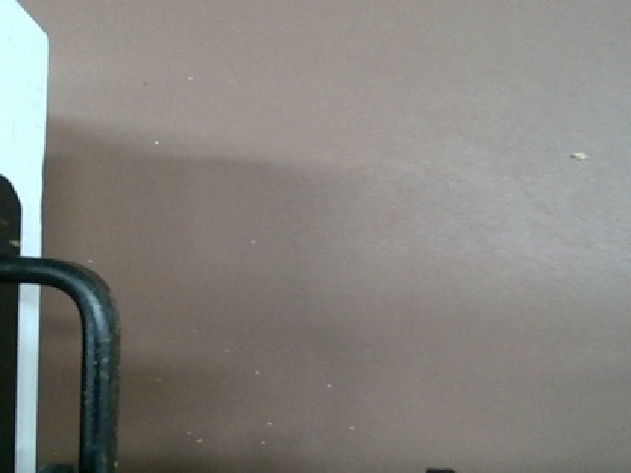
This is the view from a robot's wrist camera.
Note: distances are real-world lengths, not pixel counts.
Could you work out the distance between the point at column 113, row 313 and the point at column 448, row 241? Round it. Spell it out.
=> Twenty centimetres.
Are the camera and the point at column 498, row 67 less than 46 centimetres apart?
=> Yes.
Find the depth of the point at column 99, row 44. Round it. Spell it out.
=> Thirty-one centimetres.
